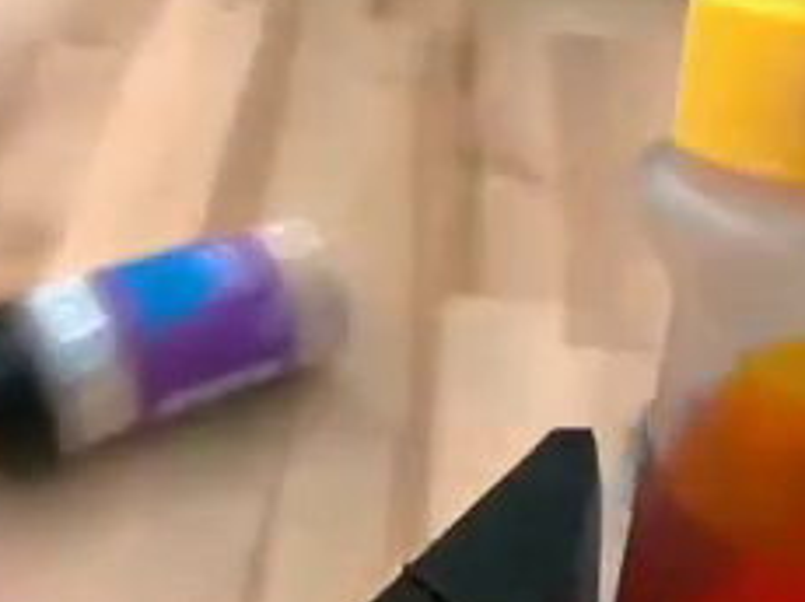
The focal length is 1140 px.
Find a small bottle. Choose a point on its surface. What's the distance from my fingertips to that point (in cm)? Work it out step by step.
Where the fingertips would meet: at (678, 481), depth ≈ 11.0 cm
Small bottle: at (131, 341), depth ≈ 30.8 cm
Ahead = object depth − fingertip depth = 30.8 − 11.0 = 19.8 cm
Right of the fingertips ≈ -13.0 cm
Down from the fingertips ≈ -0.3 cm
Total distance = √(ahead² + right² + down²) = √(19.8² + (-13.0)² + (-0.3)²) = 23.7 cm
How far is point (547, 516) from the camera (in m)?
0.085
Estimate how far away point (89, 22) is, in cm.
48.7
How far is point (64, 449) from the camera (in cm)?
31.0
